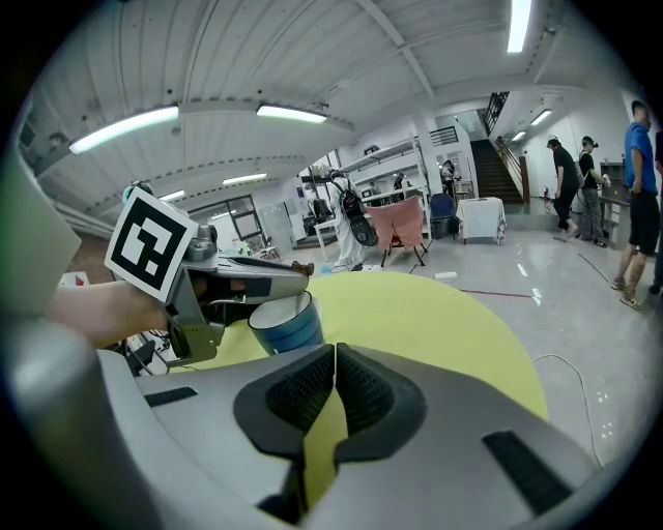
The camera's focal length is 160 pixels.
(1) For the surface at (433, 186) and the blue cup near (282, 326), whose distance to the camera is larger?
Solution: The surface at (433, 186)
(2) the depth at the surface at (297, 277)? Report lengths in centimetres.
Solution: Around 17.4 cm
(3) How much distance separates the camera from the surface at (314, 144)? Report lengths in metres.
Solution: Around 3.582 m
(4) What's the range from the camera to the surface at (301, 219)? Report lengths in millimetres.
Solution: Around 5339 mm
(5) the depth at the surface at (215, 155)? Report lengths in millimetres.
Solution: Around 2403 mm
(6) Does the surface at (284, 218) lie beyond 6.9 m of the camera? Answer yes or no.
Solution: No
